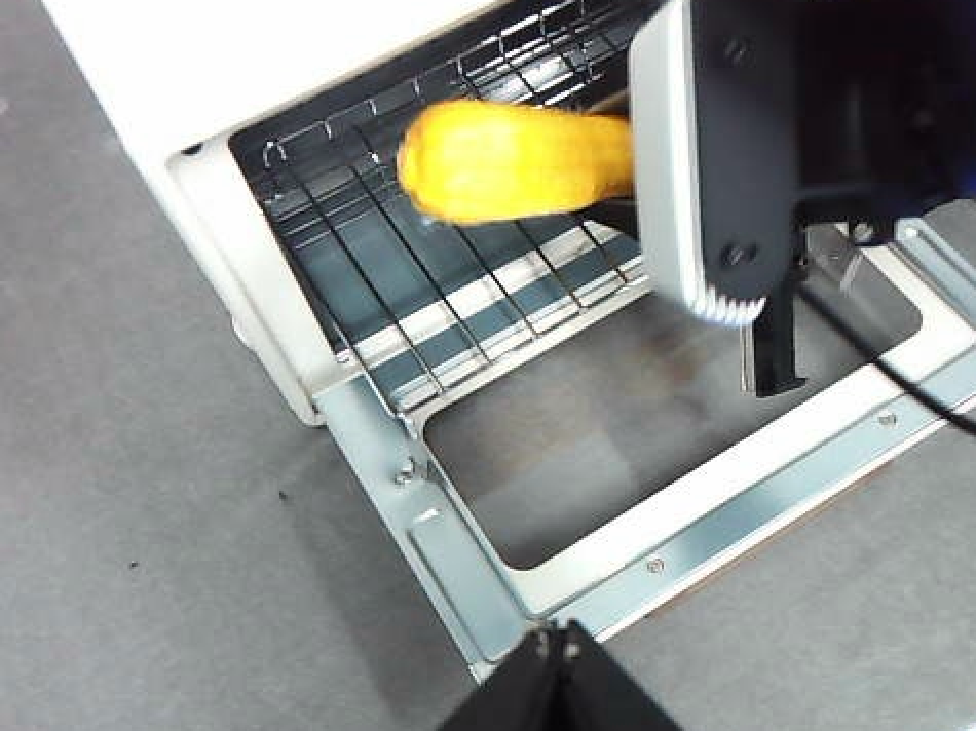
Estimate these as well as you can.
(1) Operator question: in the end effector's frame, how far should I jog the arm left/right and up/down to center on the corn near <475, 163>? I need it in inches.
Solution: The gripper should go 0.8 in to the left and 2.4 in up.
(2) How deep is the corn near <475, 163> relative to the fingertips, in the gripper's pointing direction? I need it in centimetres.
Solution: About 12.7 cm along the axis.
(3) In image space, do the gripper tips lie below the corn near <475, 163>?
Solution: Yes.
